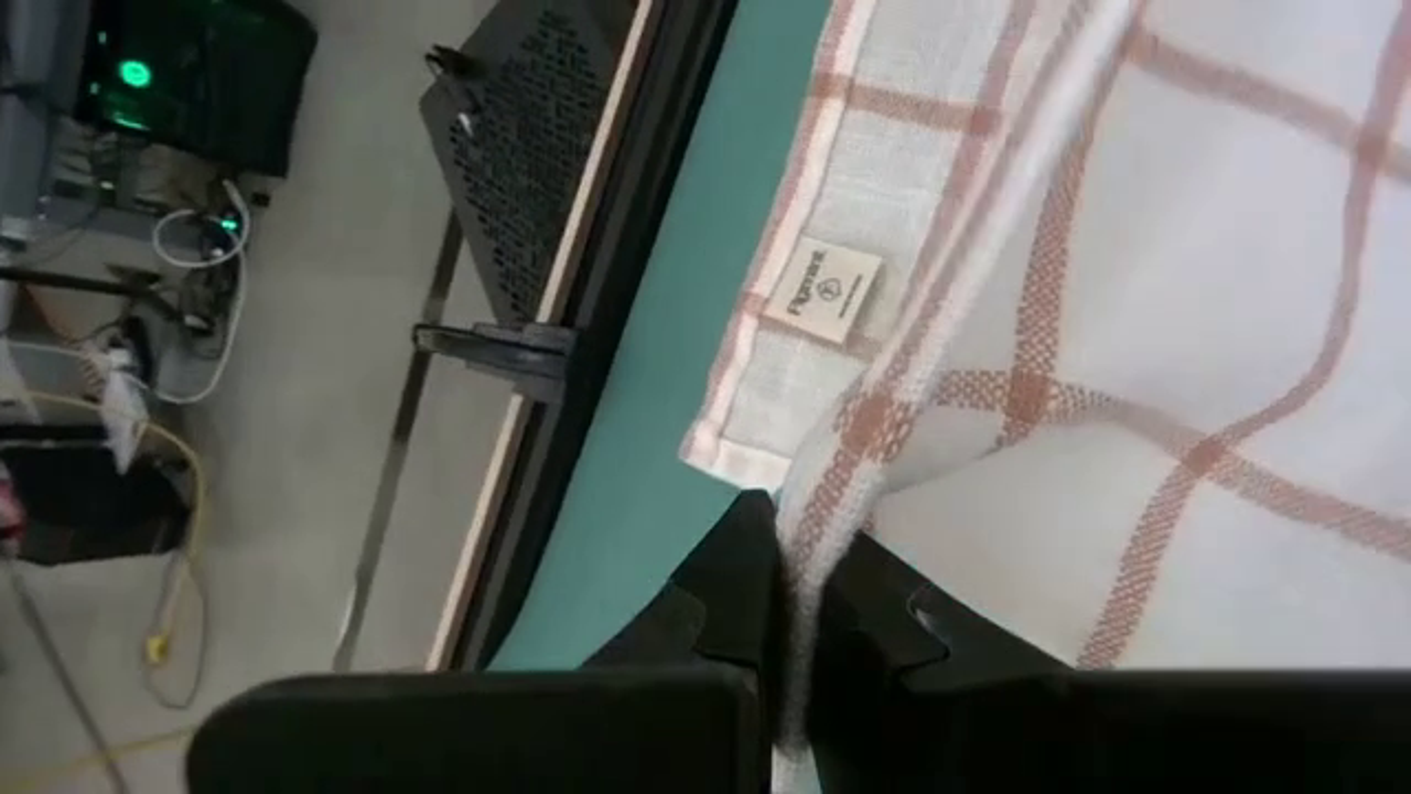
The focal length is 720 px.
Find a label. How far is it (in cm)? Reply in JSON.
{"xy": [834, 292], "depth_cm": 20.7}
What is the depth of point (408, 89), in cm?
189.7
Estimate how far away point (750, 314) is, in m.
0.222
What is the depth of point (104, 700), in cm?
301.2
